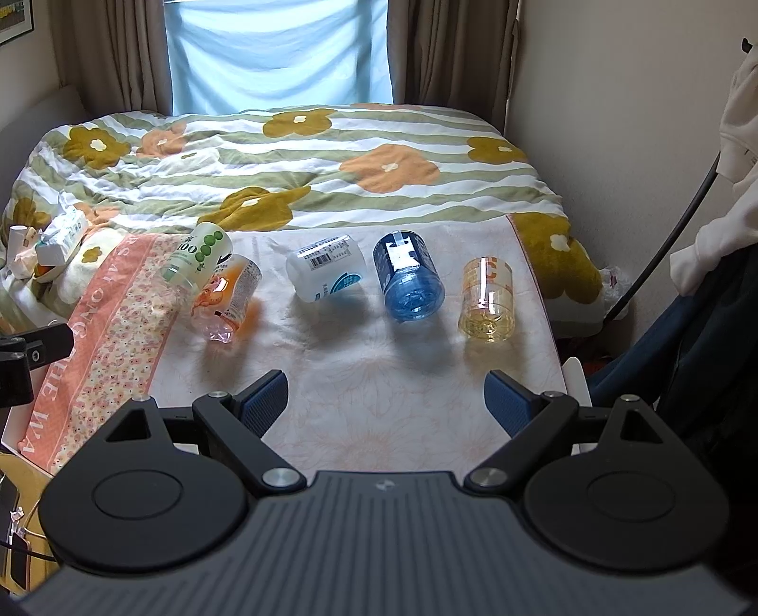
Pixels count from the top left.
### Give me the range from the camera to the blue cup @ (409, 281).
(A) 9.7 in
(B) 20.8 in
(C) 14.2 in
(C)

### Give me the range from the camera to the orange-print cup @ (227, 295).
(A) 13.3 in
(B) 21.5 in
(A)

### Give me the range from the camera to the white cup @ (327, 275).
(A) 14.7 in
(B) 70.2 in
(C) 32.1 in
(A)

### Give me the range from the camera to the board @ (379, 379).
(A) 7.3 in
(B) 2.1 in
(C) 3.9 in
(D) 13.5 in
(D)

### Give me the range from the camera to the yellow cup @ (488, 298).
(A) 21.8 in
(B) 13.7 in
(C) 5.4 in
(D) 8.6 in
(B)

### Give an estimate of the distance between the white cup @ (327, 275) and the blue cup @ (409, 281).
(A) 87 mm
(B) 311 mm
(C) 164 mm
(A)

